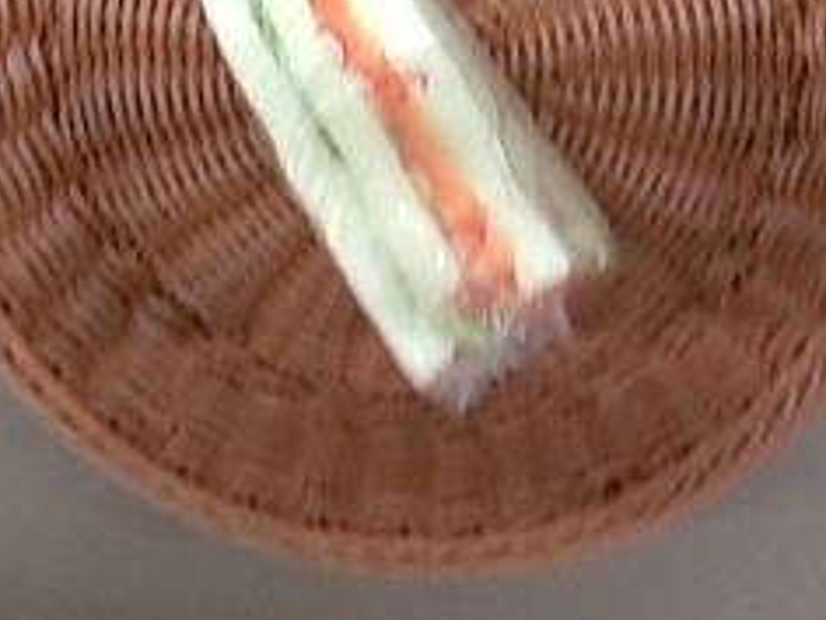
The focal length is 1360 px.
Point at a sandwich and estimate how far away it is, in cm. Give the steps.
Location: (453, 222)
Endpoints: (289, 178), (478, 45)
Size in pixels = √((478 - 289)² + (178 - 45)²) = 231 px
Actual size ≈ 5.7 cm
Depth = focal length · actual size / size in pixels = 1360 · 5.7 / 231 = 33.6 cm
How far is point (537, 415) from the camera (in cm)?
43.8
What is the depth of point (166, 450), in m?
0.416
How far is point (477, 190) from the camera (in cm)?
31.3
